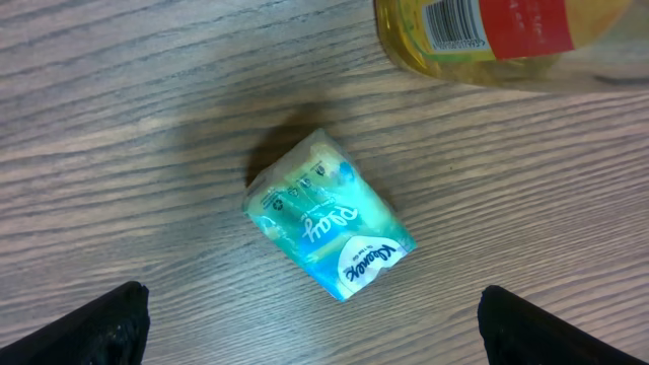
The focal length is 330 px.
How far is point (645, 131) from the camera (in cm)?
19.5
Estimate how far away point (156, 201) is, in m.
0.162
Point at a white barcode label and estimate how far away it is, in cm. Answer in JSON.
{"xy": [451, 15], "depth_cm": 9.3}
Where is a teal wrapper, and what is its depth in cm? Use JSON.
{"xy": [314, 207], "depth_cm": 14.3}
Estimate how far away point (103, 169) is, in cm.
15.3
